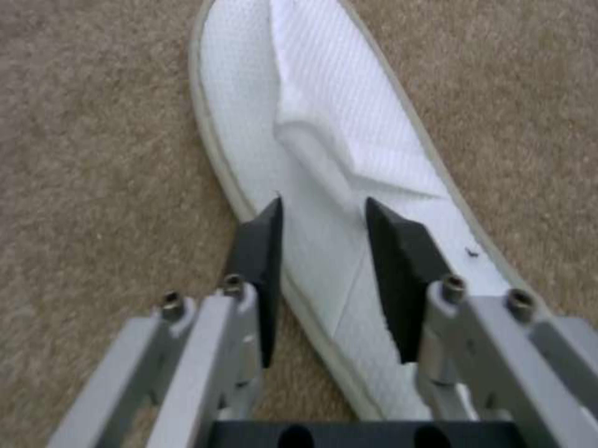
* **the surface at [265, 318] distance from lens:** 8.8 cm.
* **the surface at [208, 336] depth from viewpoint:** 6.7 cm.
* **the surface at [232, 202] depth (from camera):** 16.1 cm.
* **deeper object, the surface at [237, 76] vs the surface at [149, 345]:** The surface at [237, 76].
